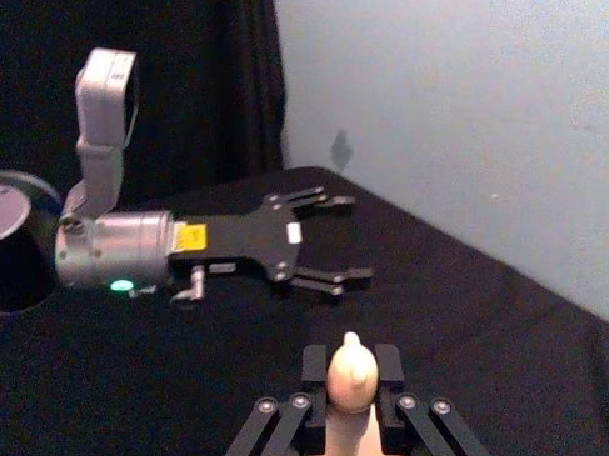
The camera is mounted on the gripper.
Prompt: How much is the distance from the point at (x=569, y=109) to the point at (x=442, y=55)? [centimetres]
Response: Close to 17.9cm.

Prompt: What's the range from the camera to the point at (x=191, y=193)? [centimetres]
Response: 83.5cm or so.

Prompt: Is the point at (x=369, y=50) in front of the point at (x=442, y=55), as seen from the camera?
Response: No

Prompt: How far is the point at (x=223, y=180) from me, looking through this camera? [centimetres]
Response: The camera is 105.2cm from the point at (x=223, y=180).

